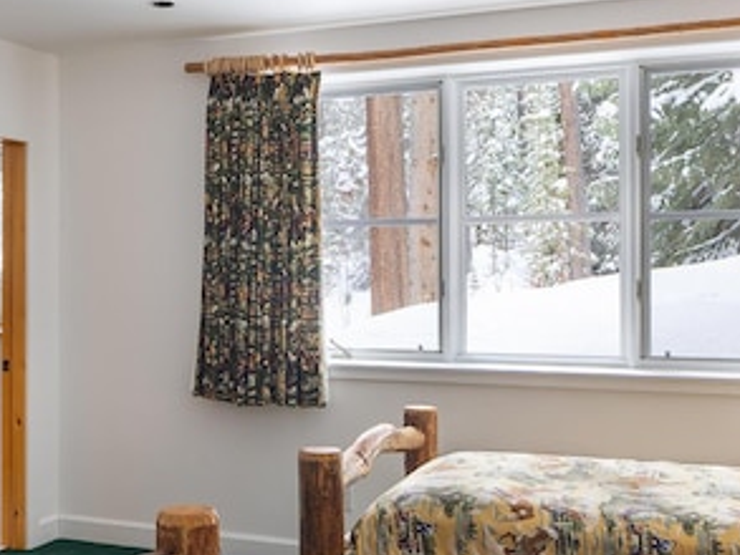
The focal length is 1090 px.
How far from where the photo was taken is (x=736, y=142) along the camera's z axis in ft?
15.1

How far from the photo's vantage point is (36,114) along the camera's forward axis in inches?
203

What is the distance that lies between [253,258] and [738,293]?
6.51 ft

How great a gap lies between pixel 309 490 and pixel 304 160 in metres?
2.07

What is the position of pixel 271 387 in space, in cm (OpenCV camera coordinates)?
(-44, 49, 480)

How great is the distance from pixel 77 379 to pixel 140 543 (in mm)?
868

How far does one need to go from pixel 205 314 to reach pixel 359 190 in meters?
0.89

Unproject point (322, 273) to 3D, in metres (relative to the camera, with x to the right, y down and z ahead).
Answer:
(-0.22, -0.01, 4.81)

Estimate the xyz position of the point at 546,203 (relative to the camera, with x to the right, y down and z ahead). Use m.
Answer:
(0.73, -0.31, 4.82)

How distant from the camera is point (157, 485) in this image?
5.12 metres

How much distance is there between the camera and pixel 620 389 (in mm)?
4551

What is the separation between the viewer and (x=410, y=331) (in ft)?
16.2

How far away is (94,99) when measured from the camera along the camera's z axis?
5245 mm

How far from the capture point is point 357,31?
4.94 m

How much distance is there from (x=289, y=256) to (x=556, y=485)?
183 centimetres

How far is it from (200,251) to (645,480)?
7.73ft

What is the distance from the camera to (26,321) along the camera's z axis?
503 centimetres

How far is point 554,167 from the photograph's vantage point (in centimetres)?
482
